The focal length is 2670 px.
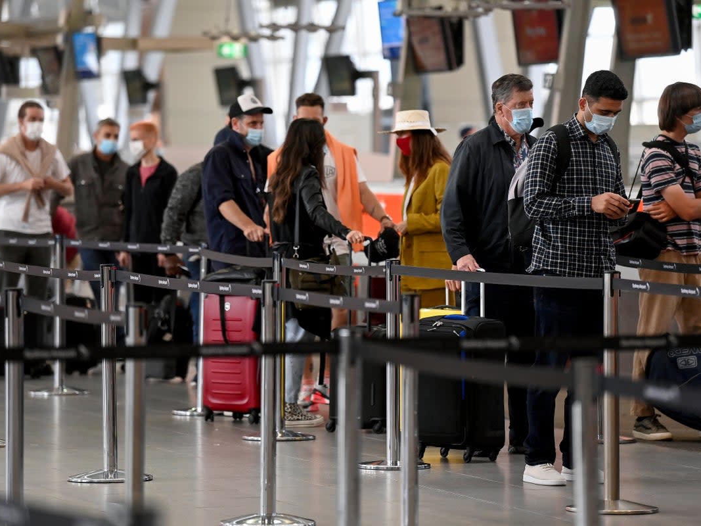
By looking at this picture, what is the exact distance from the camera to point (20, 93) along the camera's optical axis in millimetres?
52045

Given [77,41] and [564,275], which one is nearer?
[564,275]

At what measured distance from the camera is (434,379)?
1216 centimetres

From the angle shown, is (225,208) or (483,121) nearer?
(225,208)

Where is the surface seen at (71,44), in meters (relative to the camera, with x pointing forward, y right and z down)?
(45.57, -4.75, -3.73)

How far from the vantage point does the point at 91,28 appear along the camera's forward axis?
48.2 metres

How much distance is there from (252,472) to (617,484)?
227 centimetres

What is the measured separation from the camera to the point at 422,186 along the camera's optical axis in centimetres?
1444

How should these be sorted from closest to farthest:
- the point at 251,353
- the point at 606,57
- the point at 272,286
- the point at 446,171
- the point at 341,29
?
the point at 251,353
the point at 272,286
the point at 446,171
the point at 606,57
the point at 341,29

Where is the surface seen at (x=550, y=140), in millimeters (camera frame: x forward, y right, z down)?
(10717, 804, -492)

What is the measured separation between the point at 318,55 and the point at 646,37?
27613 millimetres

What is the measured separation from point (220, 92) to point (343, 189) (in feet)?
108

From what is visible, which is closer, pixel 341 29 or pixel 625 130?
pixel 625 130

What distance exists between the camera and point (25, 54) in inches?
1943

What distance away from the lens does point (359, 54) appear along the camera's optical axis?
49.4 m

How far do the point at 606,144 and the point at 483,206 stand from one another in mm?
1505

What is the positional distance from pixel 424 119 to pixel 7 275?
24.1 feet

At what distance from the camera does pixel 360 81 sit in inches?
1956

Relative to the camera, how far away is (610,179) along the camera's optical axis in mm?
10967

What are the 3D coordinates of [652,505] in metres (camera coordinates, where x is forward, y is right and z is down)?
(10.11, 1.14, 0.92)

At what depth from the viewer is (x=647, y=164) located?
13.3m

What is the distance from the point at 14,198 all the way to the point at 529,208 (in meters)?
8.32

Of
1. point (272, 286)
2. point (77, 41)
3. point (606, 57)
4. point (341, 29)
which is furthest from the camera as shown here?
point (77, 41)
